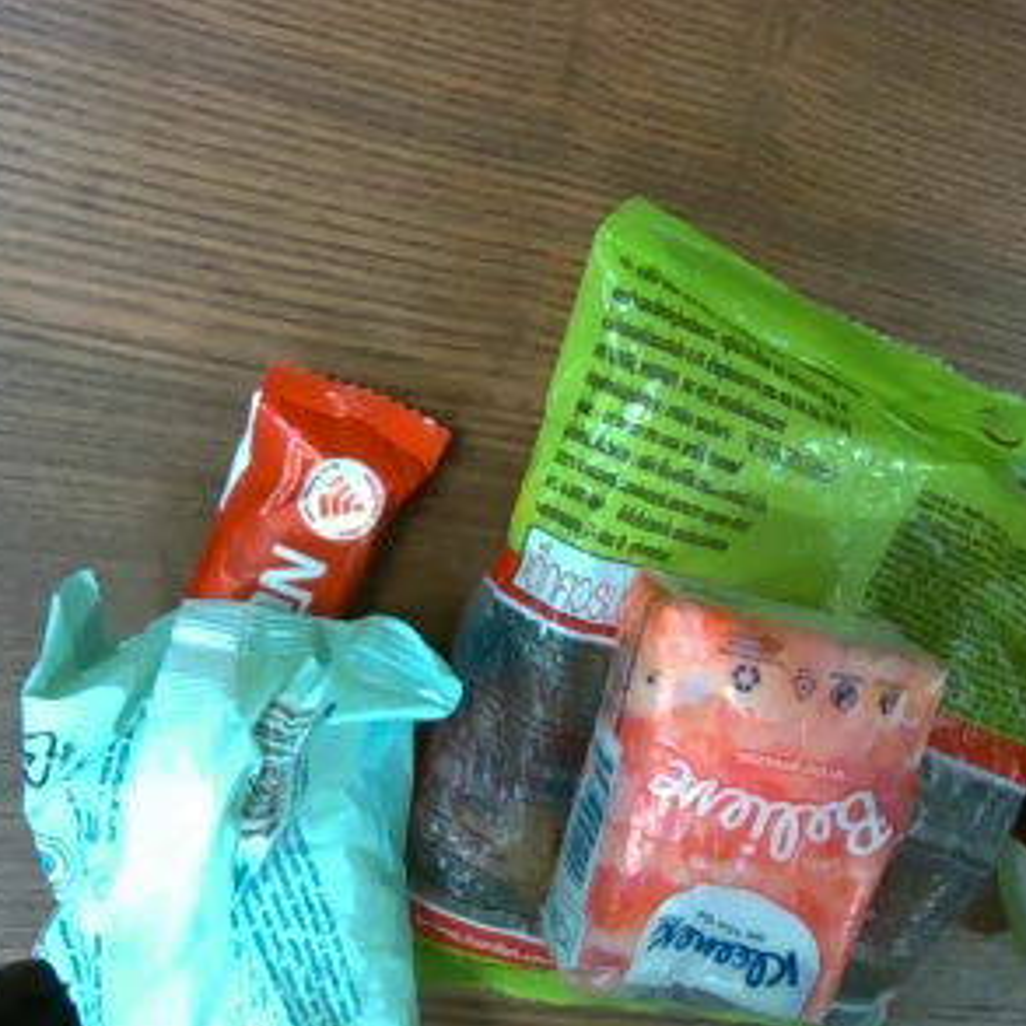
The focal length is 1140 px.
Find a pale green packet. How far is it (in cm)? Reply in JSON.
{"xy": [215, 730], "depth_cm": 17.4}
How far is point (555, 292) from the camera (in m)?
0.21
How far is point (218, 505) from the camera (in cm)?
20.5
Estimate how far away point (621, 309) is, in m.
0.19
